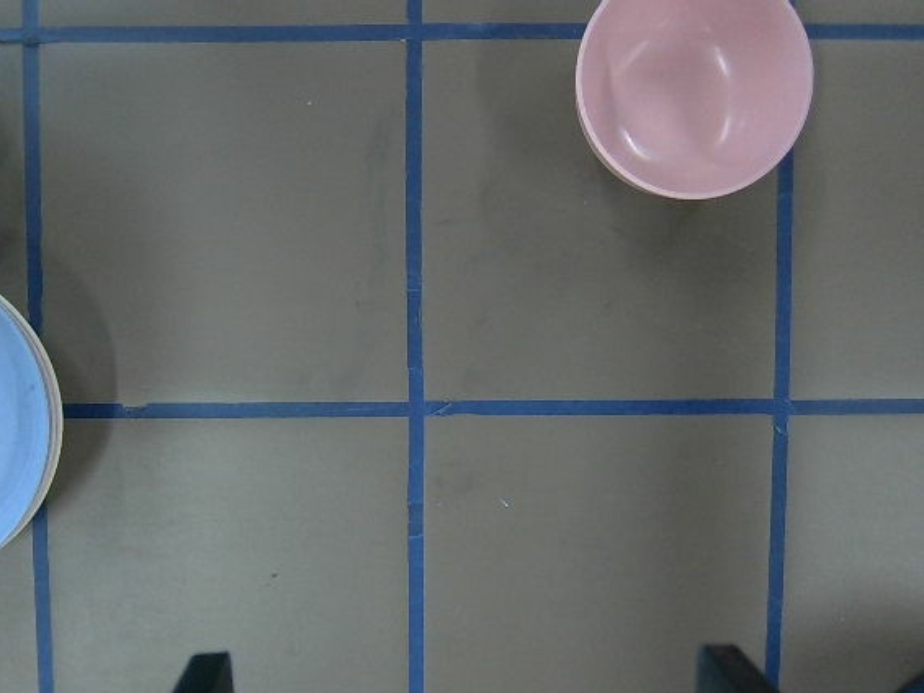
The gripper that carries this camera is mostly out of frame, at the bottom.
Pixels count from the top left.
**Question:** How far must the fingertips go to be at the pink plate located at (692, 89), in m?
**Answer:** Roughly 0.438 meters.

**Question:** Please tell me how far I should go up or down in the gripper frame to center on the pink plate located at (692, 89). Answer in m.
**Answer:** Up: 0.212 meters.

